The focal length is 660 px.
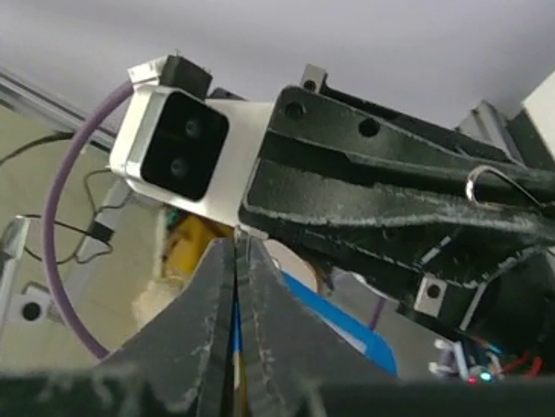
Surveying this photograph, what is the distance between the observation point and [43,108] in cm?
76.8

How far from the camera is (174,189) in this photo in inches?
10.97

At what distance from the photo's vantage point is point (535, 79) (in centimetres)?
75.1

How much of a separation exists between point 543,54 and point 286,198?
571 mm

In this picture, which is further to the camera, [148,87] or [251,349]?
[148,87]

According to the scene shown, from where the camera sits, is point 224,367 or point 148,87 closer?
point 224,367

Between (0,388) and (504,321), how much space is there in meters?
0.531

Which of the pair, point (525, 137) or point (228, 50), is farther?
point (228, 50)

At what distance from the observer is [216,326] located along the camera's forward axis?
0.093 metres

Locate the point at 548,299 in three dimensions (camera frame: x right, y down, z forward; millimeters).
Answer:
(216, 72, 542)

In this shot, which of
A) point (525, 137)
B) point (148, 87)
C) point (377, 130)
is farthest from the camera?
point (525, 137)

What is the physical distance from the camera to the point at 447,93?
2.520ft

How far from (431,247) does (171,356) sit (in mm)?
180

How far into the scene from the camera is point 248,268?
0.121 metres

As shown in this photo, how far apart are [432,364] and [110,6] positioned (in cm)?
50.2

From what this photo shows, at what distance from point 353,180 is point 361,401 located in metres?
0.224

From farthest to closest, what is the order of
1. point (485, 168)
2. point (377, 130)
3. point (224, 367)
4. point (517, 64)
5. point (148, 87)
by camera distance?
point (517, 64) > point (148, 87) > point (377, 130) > point (485, 168) > point (224, 367)

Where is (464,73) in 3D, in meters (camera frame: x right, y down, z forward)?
(0.212, -0.154, 0.750)

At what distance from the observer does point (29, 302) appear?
753 mm

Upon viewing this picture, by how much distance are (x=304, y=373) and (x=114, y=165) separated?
22.0 centimetres

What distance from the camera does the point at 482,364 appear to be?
58.3 centimetres

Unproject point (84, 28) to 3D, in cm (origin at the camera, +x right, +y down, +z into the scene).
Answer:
(-22.1, -20.6, 72.8)

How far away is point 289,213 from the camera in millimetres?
263
